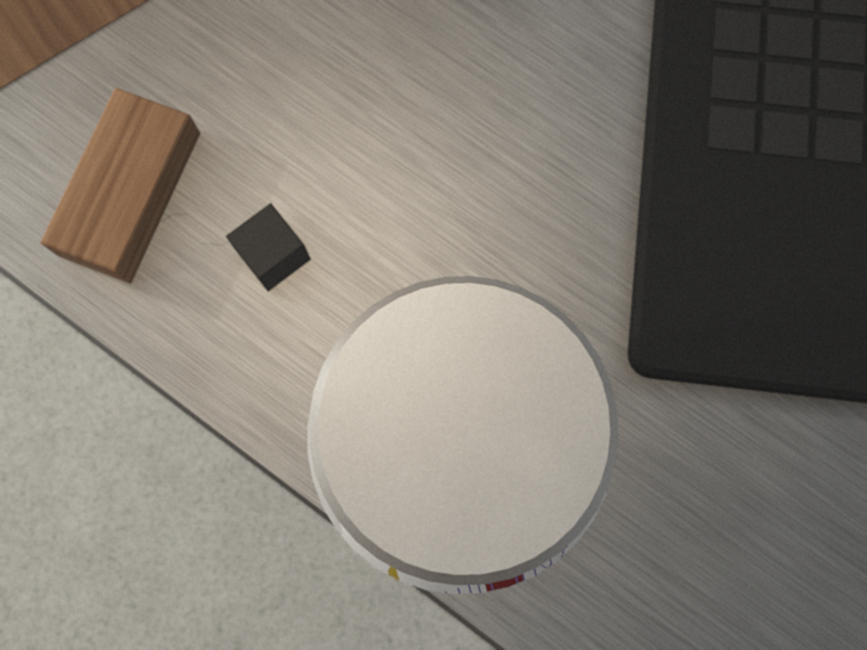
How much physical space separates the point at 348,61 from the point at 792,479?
21.9 centimetres

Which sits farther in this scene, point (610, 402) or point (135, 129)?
point (135, 129)

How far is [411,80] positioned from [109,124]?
110 millimetres

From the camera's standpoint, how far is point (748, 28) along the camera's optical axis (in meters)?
0.359

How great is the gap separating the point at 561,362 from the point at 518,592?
0.161m

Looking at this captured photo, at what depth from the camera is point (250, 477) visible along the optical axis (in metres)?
1.060

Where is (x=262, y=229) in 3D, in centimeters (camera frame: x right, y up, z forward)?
(-5.8, 3.2, 33.7)

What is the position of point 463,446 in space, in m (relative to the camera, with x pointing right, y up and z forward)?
(0.006, -0.023, 0.189)

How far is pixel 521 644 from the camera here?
1.076 feet

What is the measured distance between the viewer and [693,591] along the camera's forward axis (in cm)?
33.1

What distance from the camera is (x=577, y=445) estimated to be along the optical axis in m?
0.189

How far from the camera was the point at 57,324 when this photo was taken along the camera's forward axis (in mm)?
1096

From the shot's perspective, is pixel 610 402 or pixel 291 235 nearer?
pixel 610 402

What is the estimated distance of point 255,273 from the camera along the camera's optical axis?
0.335m

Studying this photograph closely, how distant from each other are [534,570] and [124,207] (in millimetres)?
208

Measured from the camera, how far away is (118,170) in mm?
343

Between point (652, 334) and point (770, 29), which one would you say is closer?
point (652, 334)

